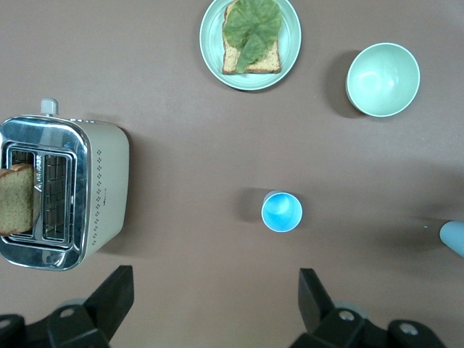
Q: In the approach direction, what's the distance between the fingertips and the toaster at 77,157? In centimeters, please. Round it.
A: 28 centimetres
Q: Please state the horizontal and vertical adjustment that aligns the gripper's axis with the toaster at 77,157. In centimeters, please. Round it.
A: left: 23 centimetres / up: 7 centimetres
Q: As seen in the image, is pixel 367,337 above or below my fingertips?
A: below
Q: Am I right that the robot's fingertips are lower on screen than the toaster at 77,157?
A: yes
